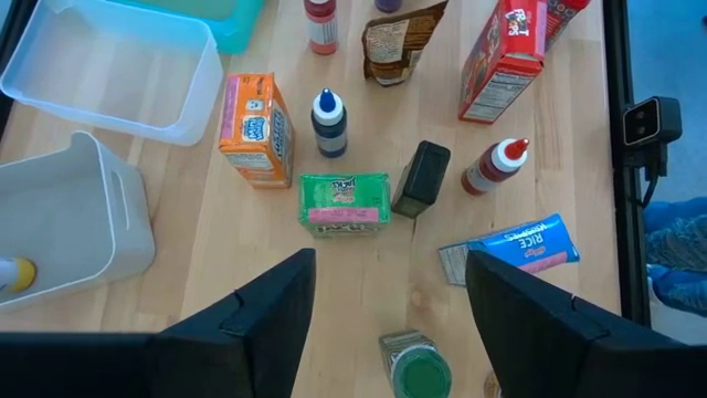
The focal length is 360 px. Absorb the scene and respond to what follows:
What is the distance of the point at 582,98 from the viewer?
0.440m

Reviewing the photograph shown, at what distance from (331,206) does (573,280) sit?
29.7 cm

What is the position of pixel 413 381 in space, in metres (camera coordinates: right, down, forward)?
(0.042, 0.134, 0.265)

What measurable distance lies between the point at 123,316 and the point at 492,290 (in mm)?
409

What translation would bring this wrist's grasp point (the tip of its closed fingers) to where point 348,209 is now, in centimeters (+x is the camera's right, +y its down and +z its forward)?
(-1.6, -1.4, 16.5)

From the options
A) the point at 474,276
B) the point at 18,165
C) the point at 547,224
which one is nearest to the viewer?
the point at 474,276

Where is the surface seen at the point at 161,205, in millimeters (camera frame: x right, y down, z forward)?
(-218, 3, 397)

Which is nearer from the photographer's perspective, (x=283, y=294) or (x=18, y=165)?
(x=283, y=294)

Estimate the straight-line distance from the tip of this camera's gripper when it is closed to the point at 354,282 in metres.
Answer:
0.284

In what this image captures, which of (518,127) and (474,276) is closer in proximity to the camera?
(474,276)

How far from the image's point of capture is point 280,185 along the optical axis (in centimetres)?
38.6

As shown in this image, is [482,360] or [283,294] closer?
[283,294]

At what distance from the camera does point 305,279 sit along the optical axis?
90 millimetres

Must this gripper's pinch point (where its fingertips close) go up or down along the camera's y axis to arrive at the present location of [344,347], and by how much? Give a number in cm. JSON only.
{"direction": "down", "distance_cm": 13.2}

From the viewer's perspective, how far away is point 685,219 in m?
0.805

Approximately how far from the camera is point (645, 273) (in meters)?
0.394

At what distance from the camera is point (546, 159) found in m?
0.421

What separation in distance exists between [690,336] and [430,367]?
1385mm

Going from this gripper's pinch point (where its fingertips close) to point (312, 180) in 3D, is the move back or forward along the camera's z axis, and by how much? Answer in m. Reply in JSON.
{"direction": "forward", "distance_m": 0.170}

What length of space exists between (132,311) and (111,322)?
0.023 metres

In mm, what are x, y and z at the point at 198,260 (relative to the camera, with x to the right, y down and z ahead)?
(-171, 62, 385)

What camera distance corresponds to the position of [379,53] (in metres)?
0.378

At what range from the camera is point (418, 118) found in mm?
428

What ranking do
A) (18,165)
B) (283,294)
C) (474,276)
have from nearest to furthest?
(283,294) < (474,276) < (18,165)

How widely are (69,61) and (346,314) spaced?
17.51 inches

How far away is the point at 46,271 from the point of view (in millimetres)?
375

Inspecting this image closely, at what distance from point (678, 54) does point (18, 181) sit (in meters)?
2.017
